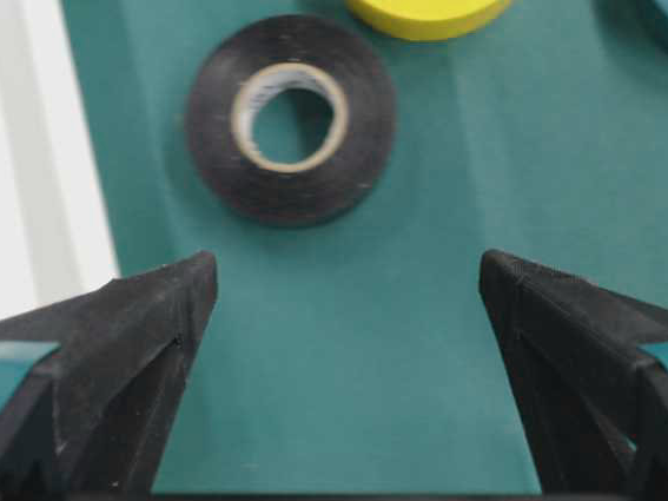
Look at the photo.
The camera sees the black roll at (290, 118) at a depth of 26.4 cm.
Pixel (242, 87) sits 24.7 cm from the camera.
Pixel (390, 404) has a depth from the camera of 25.2 cm.
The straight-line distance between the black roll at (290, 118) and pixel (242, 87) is 2.4 cm.
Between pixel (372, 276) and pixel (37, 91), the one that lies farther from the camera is pixel (372, 276).
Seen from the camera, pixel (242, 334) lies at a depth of 25.7 cm.
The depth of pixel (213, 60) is 24.8 cm.
